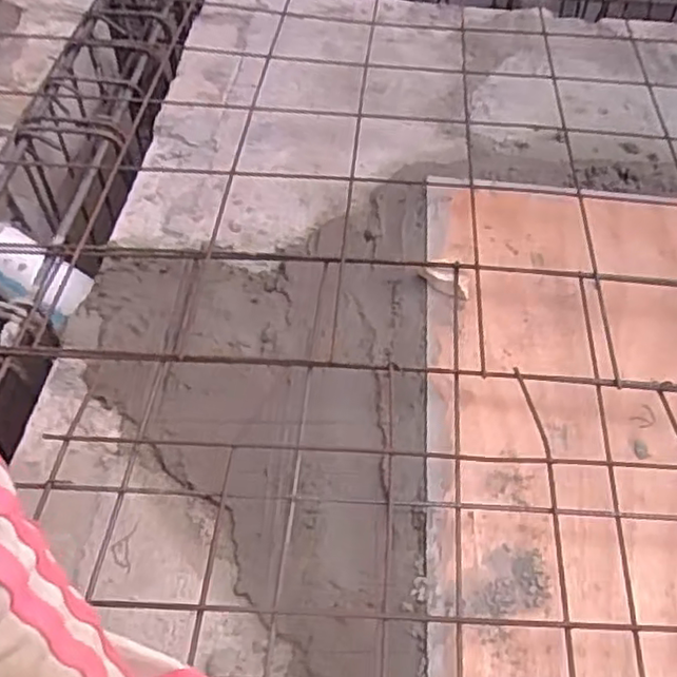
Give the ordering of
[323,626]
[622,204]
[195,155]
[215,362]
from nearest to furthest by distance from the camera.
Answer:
[323,626] < [215,362] < [622,204] < [195,155]

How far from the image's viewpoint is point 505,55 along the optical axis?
3.950 feet

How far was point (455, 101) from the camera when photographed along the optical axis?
3.541ft

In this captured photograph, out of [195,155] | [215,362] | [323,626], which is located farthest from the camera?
[195,155]

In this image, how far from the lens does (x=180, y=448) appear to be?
0.684 metres

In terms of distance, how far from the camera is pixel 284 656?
566 mm

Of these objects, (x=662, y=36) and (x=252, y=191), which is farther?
(x=662, y=36)

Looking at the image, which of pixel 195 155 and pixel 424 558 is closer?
pixel 424 558

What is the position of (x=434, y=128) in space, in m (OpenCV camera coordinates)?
(0.148, -0.320, 1.040)

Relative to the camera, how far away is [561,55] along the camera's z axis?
1.174m

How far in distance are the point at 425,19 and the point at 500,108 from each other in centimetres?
26.5

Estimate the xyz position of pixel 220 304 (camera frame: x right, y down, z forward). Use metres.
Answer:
(-0.134, -0.039, 0.812)

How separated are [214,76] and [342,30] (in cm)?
25.0

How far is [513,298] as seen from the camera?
822 mm

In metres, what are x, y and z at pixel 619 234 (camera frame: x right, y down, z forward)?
(0.377, -0.140, 0.888)

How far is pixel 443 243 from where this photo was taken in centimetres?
85.9

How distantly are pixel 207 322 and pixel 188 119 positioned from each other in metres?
0.419

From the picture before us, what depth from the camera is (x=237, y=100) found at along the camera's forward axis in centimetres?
109.6

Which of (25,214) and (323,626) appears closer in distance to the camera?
(323,626)

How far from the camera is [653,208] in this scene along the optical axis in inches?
35.45

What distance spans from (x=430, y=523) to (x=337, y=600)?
0.355ft

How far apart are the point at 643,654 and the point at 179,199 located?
0.767m

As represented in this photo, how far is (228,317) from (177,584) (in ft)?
0.991
